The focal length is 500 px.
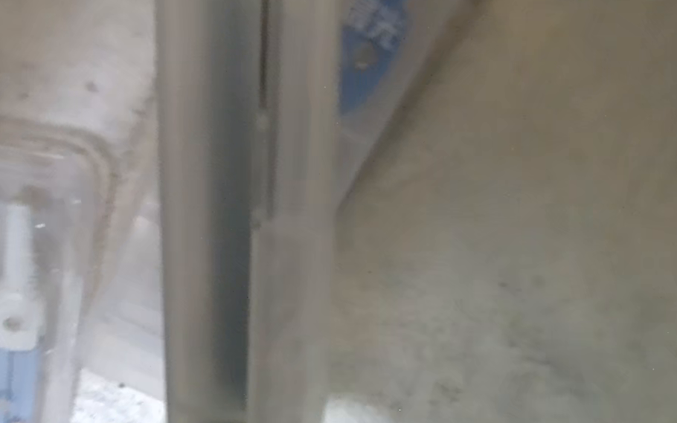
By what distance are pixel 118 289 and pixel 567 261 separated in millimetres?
98

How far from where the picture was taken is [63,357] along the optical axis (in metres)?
0.12

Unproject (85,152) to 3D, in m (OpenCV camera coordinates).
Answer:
(-0.057, -0.013, 0.105)

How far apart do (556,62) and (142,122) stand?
0.273ft

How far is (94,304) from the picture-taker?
11.3 cm

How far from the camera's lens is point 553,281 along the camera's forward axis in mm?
115

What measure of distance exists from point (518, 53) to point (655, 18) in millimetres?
21

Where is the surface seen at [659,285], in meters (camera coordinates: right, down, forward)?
(0.060, 0.014, 0.110)

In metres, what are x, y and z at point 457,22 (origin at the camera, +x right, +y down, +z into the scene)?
(0.022, -0.034, 0.110)

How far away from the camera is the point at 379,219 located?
0.399 ft

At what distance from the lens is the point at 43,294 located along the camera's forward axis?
0.11 metres

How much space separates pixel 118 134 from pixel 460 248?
7.9 cm

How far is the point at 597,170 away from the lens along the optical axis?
11.0cm

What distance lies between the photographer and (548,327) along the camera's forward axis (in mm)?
116

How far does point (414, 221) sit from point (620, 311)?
43 mm

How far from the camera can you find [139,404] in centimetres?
11.9

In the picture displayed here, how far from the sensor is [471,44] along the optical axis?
0.364ft

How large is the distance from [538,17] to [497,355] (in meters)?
0.07
